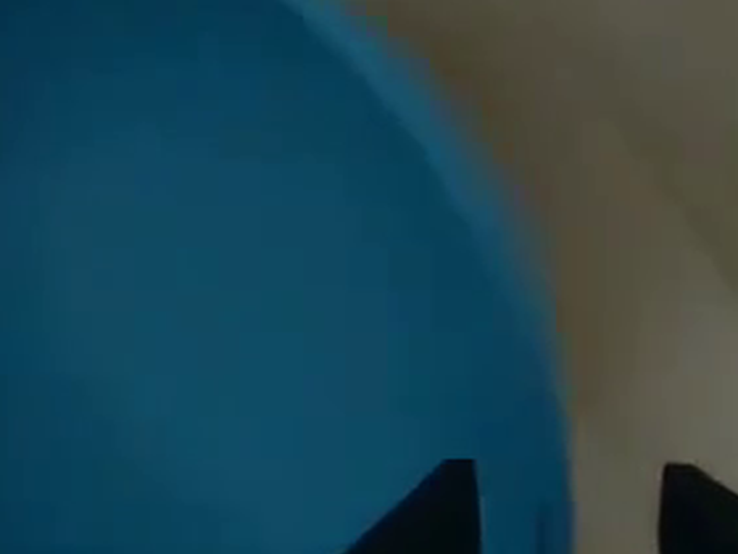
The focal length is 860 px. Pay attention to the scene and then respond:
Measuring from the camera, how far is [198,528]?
165mm

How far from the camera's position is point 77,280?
166mm

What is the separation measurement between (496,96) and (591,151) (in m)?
0.02

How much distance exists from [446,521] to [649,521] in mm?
104

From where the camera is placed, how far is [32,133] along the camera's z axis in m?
0.16

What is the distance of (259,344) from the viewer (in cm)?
16.1

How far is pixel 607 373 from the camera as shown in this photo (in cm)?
16.6

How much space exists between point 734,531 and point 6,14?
130 mm

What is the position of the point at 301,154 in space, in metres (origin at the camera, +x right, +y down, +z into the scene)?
(-0.011, -0.020, 0.149)

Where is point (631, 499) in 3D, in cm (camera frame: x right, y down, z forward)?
(5.5, 4.7, 17.1)

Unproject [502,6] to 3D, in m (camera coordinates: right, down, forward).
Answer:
(0.025, -0.049, 0.157)

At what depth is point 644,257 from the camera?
0.518ft

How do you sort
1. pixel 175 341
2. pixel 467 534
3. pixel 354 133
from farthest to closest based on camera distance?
pixel 175 341, pixel 354 133, pixel 467 534

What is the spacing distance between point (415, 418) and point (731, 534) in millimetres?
79

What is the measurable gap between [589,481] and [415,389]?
5.1 cm

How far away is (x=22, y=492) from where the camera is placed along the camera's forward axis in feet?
0.54

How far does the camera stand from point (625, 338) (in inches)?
6.42

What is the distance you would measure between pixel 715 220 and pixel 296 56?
7.9 centimetres

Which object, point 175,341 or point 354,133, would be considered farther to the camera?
point 175,341

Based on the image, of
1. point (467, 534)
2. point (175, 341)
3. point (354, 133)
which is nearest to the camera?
point (467, 534)

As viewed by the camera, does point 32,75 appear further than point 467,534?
Yes

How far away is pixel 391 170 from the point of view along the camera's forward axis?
0.14 m

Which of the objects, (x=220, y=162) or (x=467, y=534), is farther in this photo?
(x=220, y=162)
